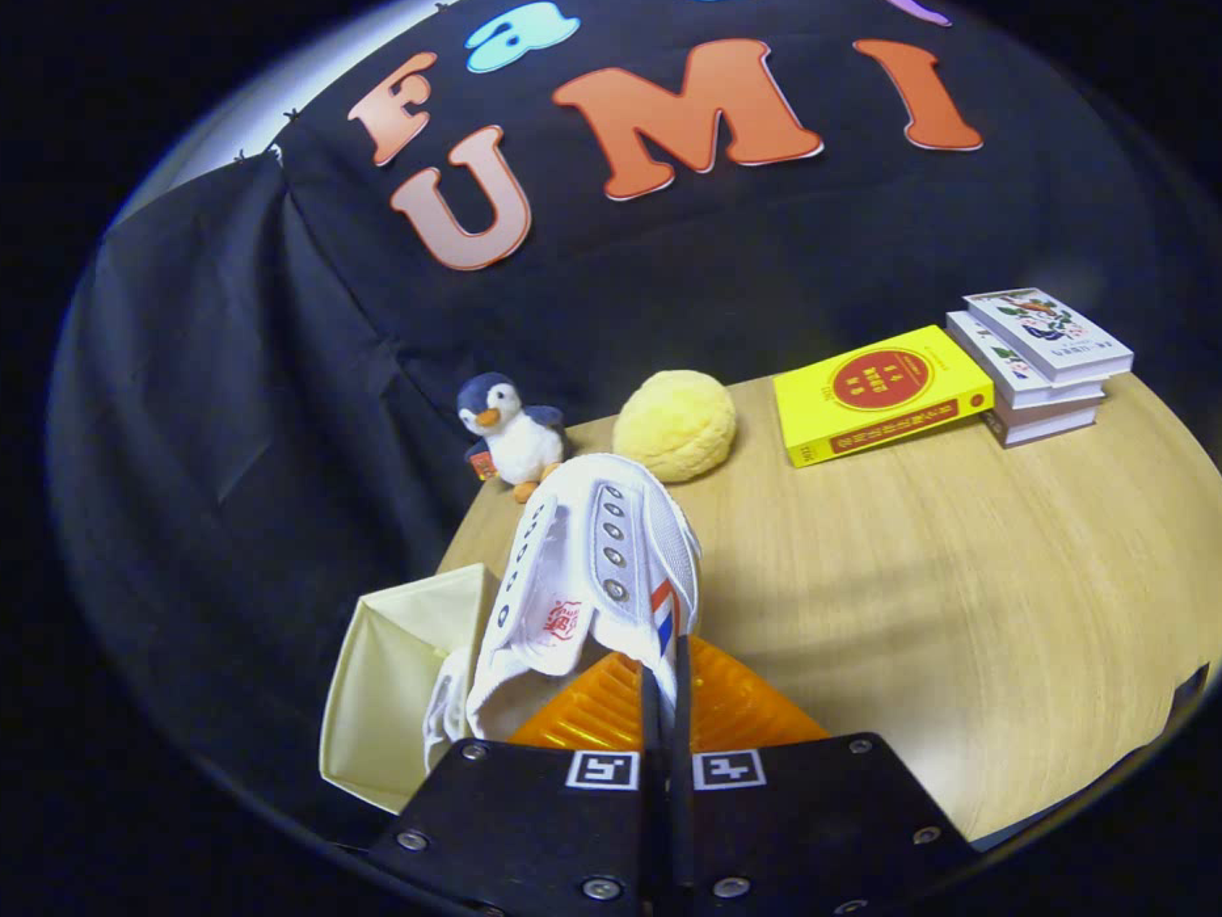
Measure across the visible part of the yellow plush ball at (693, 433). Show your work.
Physical size: about 14.7 cm
Edges: (632, 395), (727, 454)
Size in pixels = sqrt((727 - 632)^2 + (454 - 395)^2) = 112 px
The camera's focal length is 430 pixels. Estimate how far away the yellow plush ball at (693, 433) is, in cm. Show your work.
Depth = focal length * physical size / size in pixels = 430 * 14.7 / 112 = 56.4 cm
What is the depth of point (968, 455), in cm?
40.4
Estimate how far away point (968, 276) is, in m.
0.51
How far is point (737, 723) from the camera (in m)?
0.09
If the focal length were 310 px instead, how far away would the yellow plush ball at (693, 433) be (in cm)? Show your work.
Depth = focal length * physical size / size in pixels = 310 * 14.7 / 112 = 40.7 cm
